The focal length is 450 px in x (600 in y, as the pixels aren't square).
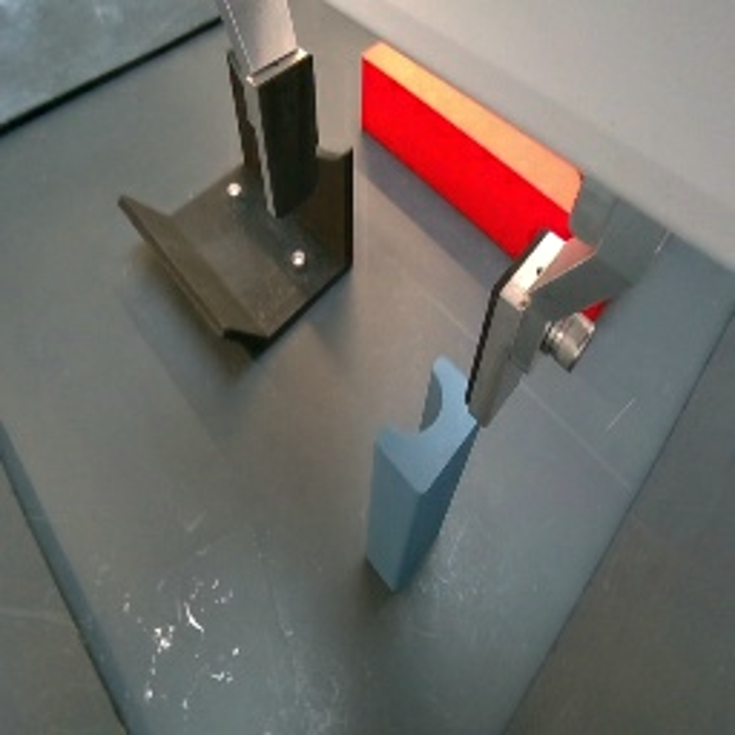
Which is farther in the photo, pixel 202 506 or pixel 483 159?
pixel 483 159

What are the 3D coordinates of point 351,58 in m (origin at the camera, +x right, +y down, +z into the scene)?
(-0.007, -0.231, 0.443)

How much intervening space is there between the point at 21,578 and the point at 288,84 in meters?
0.210

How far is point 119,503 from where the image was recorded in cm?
24.6

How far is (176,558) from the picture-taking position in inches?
9.22

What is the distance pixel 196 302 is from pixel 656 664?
0.261 meters

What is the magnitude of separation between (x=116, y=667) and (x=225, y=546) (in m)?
0.063

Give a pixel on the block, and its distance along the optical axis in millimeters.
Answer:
(417, 486), 148 millimeters

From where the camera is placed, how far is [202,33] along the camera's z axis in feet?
1.505

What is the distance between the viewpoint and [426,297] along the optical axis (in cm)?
31.4

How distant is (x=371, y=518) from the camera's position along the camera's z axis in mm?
198

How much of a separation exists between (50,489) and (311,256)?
0.191 metres

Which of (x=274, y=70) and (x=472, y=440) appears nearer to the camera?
(x=274, y=70)

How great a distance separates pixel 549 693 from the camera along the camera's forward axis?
198 mm

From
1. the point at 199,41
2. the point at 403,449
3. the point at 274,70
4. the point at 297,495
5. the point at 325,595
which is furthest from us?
the point at 199,41

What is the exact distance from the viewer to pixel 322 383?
0.282 metres

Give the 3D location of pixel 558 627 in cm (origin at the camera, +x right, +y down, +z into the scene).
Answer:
(10.1, 9.8, 22.4)

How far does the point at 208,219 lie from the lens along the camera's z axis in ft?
1.088
